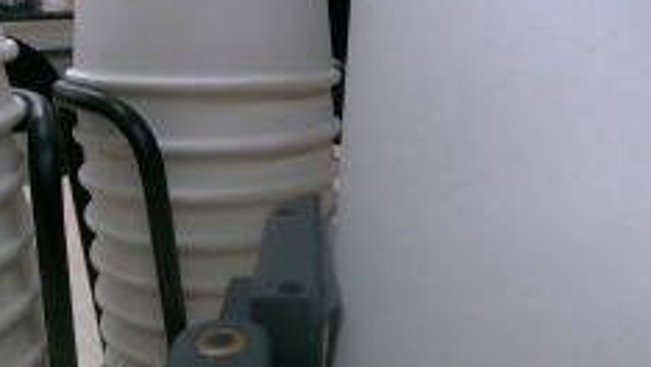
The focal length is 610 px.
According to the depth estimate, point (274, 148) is 17.2 cm from the camera.
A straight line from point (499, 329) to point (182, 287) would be 11.7 cm long.
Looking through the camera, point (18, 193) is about 14.4 cm away.
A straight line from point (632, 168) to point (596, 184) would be 0.5 cm long.
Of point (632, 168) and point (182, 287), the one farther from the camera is point (182, 287).
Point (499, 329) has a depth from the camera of 7.3 cm.
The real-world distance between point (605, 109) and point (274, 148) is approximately 10.9 cm.
